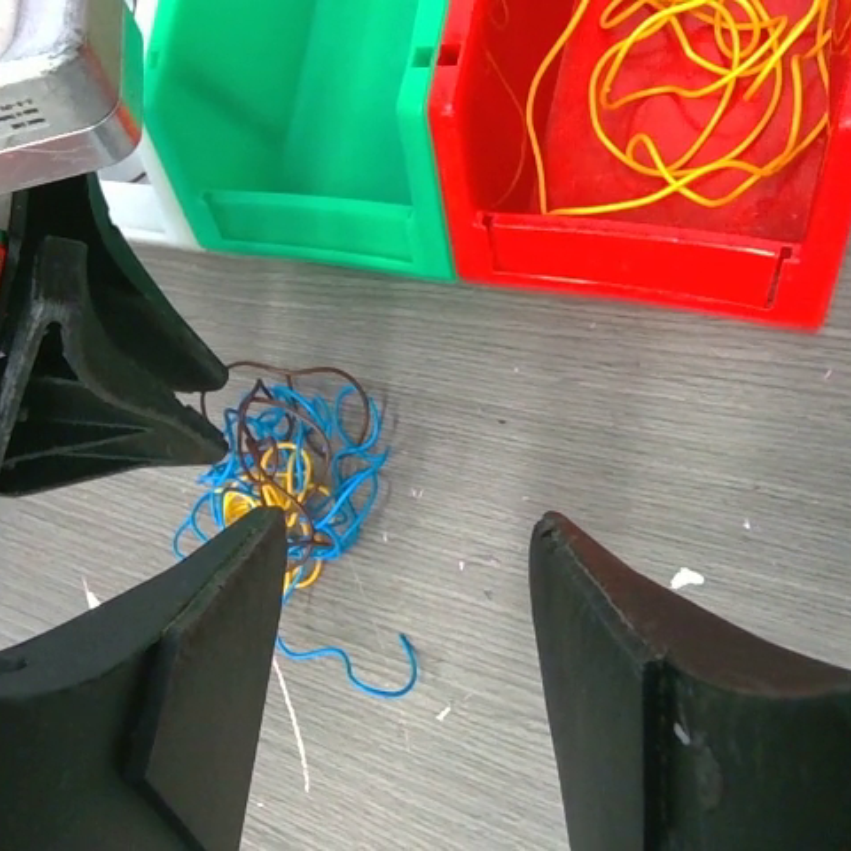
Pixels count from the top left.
Which side of the photo is the green bin near 286,107 on, right or left? left
To tow the red bin near 640,266 further from the centre of the photo, which side of it should the rope be tied to, right or left? right
Would the centre of the photo get closer to the green bin near 286,107 if the green bin near 286,107 were nudged slightly rightward? yes
